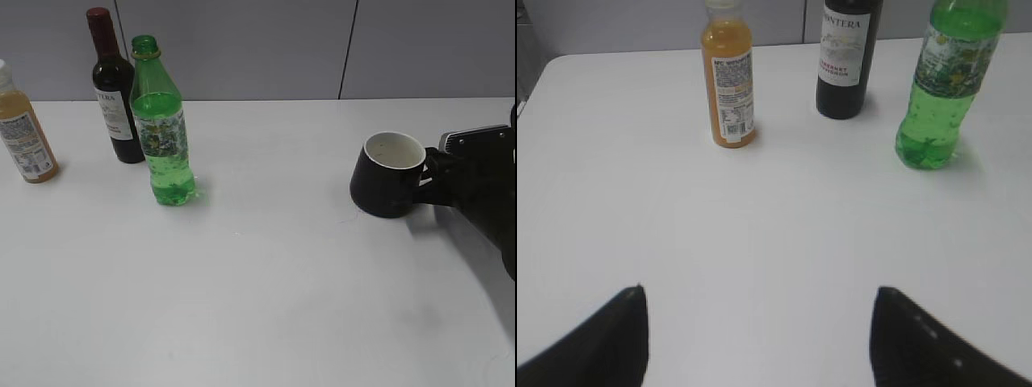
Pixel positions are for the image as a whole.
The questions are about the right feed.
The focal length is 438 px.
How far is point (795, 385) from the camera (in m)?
0.343
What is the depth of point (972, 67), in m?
0.391
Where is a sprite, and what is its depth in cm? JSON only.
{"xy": [945, 90], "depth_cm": 41.3}
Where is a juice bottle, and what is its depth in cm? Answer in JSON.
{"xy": [729, 81], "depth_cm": 46.6}
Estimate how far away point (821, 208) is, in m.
0.468
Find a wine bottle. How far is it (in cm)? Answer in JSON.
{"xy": [848, 58], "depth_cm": 49.7}
